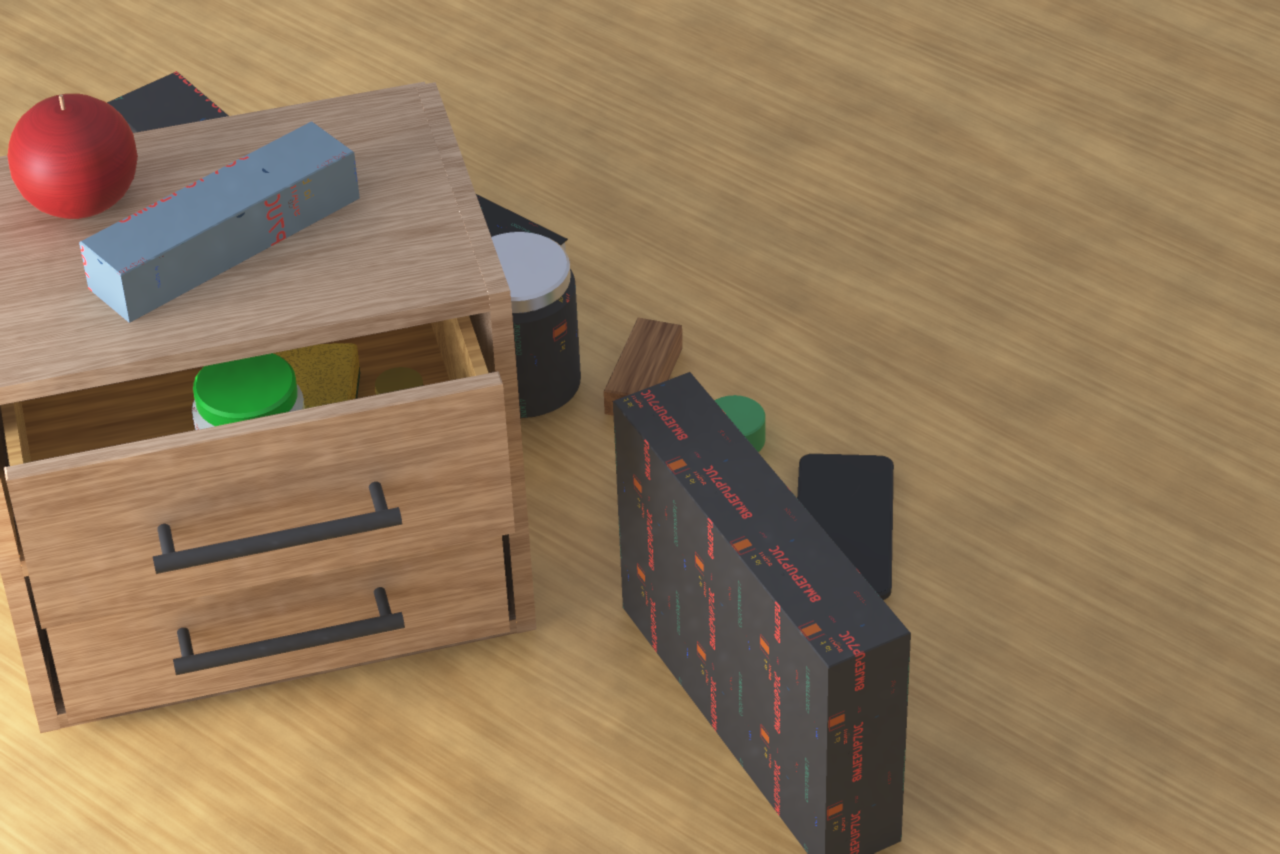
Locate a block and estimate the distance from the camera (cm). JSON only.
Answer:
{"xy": [644, 359], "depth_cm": 222.5}

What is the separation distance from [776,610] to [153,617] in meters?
0.42

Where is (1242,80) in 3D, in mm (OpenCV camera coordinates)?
(503, -289, 2500)

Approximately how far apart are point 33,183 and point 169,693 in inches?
14.01

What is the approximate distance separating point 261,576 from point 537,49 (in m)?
0.82

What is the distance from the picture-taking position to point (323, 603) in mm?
1975

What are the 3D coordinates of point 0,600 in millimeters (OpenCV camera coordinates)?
(-447, 121, 2096)

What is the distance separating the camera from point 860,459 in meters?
2.16

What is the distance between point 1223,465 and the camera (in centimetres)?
215.9

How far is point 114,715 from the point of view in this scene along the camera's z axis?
6.597 ft

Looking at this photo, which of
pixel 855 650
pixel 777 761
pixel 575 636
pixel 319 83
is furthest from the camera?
pixel 319 83

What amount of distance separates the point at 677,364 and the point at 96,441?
1.583 feet

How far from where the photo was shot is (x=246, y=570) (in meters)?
1.86

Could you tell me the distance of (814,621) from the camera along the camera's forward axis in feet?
5.87

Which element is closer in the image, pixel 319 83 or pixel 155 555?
pixel 155 555

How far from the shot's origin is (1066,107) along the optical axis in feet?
8.14

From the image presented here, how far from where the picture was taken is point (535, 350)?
7.116 feet

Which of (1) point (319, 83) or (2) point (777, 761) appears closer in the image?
(2) point (777, 761)
